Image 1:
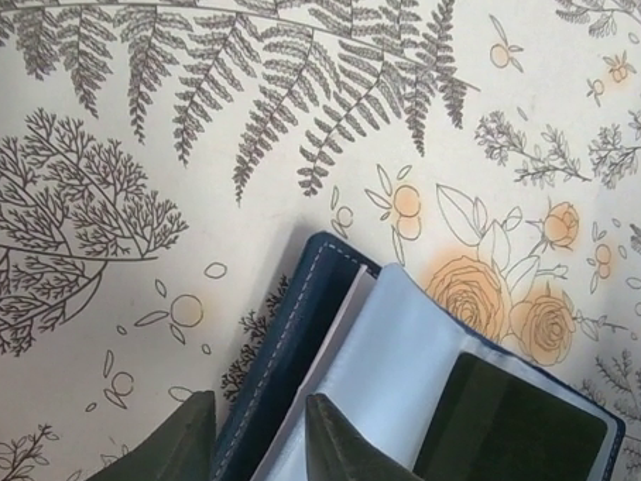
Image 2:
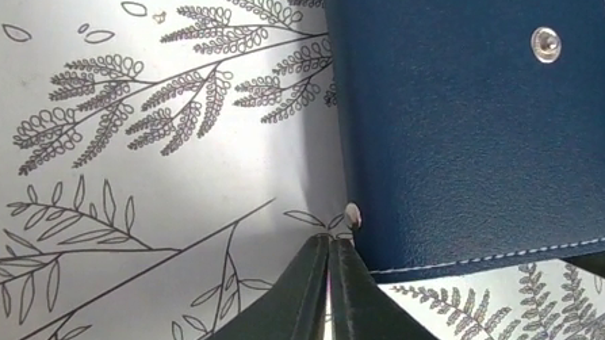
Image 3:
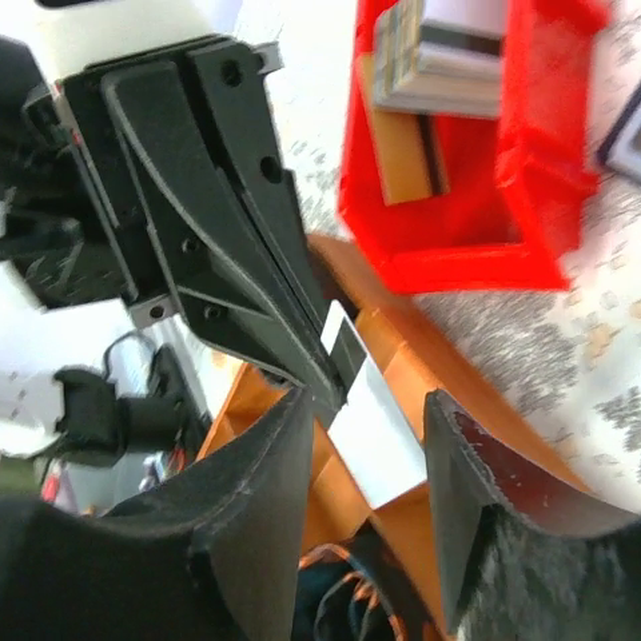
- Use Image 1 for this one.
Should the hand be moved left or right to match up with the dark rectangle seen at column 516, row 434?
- Right
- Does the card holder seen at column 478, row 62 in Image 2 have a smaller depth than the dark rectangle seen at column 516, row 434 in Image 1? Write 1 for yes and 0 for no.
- 1
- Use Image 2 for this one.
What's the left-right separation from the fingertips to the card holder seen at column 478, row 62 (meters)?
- Right: 0.036 metres
